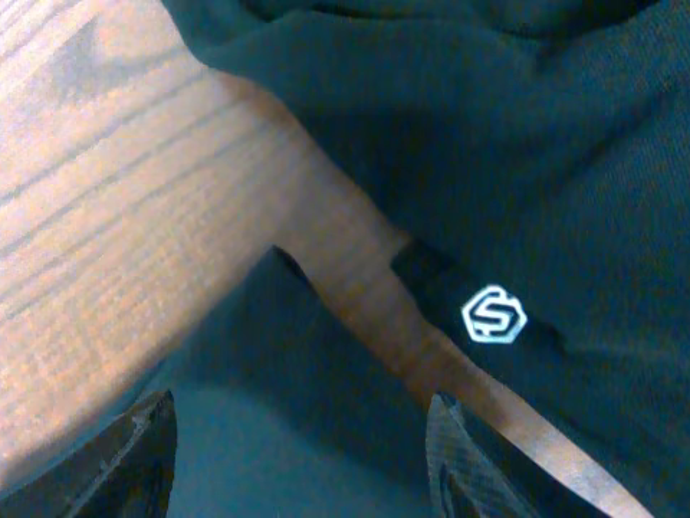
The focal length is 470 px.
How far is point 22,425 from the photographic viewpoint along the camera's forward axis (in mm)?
174

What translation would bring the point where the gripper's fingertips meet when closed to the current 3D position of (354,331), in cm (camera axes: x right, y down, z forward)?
(1.2, -1.1, 5.8)

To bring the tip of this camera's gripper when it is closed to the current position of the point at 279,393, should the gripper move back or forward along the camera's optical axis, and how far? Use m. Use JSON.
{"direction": "forward", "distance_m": 0.052}

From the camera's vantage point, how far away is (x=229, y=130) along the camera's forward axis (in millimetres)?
171

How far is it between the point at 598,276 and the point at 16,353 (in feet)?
0.682

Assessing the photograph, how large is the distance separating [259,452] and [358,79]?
0.392ft

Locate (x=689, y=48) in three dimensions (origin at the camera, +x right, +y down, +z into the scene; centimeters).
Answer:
(8.0, -4.9, 11.6)

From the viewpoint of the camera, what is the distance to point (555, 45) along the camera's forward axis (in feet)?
0.416

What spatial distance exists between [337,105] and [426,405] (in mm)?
95

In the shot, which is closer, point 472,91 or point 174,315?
point 472,91

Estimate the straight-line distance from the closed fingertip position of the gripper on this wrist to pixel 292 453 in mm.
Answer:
57

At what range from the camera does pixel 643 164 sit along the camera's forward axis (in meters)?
0.118

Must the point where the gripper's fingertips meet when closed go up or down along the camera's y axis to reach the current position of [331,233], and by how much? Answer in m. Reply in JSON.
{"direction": "up", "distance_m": 0.043}

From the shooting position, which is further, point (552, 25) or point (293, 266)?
point (293, 266)

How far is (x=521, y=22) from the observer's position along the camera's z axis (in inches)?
5.27

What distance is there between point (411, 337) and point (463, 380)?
0.020m

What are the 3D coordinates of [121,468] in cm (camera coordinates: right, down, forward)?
(-3.3, 3.1, 6.5)

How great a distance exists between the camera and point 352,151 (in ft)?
0.471

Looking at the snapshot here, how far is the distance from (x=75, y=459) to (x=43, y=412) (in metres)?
0.141

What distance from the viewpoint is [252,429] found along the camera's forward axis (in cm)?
14.8

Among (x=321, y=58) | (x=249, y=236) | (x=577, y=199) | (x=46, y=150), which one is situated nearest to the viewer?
(x=577, y=199)

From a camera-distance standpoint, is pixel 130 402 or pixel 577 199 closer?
pixel 577 199

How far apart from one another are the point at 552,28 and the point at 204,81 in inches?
4.70

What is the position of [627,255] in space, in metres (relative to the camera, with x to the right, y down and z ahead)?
(0.068, -0.001, 0.119)

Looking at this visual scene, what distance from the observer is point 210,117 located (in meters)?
0.173

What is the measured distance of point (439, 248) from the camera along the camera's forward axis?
0.440 ft

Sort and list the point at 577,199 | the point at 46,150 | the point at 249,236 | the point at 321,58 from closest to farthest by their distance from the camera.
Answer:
the point at 577,199 → the point at 321,58 → the point at 249,236 → the point at 46,150
